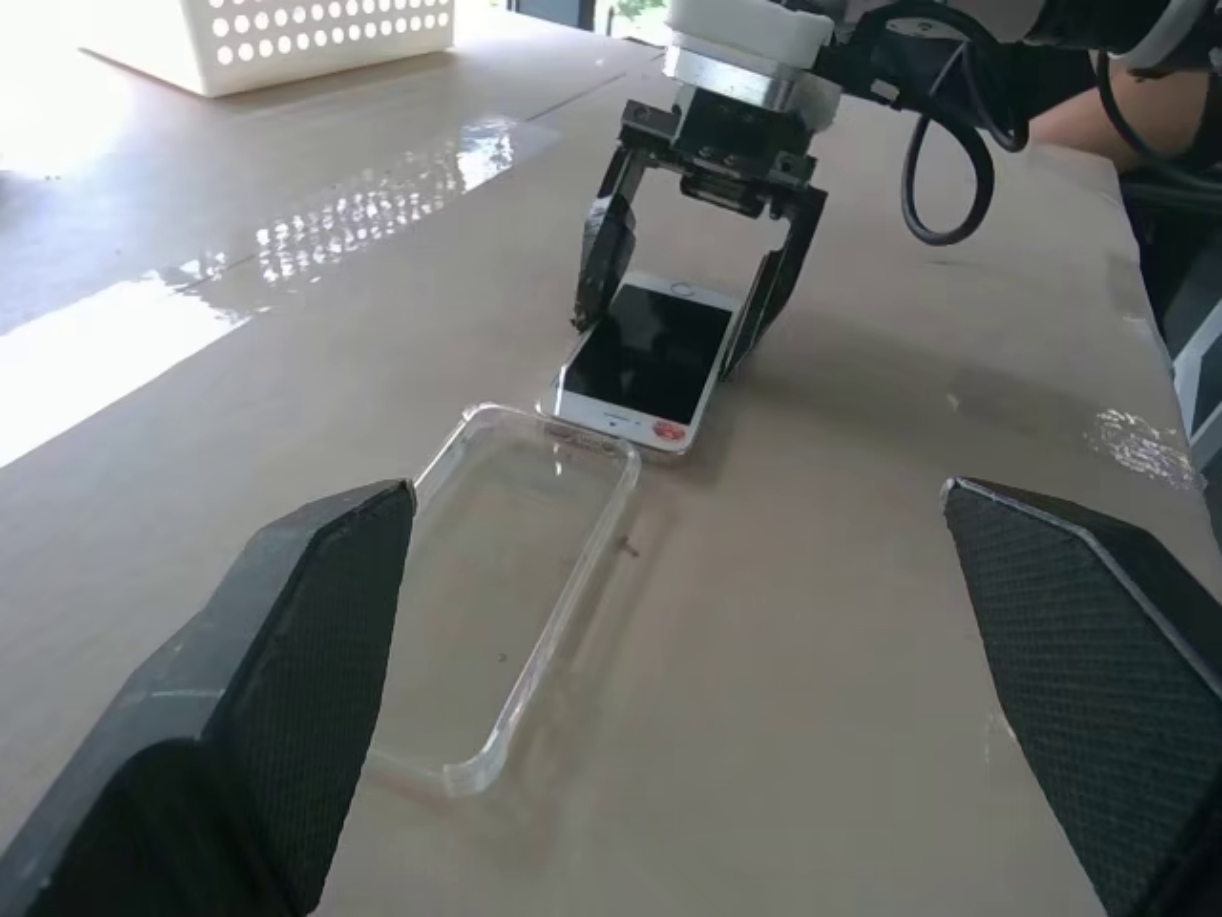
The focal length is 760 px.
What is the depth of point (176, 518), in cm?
21.0
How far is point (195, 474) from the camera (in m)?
0.22
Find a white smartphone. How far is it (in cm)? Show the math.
Position in the image: (638, 377)
Opposite edges: (583, 336), (714, 383)
Size in pixels = sqrt((714 - 583)^2 + (383 - 336)^2) = 139 px
Physical size: about 5.4 cm
Depth = focal length * physical size / size in pixels = 760 * 5.4 / 139 = 29.5 cm
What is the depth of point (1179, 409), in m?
0.32
